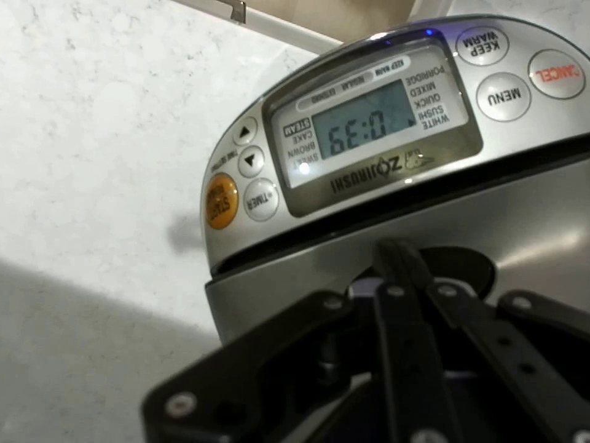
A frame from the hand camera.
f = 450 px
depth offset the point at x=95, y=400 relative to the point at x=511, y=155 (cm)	35.8
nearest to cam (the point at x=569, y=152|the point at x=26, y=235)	point at x=569, y=152
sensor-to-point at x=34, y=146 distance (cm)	41.0
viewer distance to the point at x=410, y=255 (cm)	15.3
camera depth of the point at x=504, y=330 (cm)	9.9
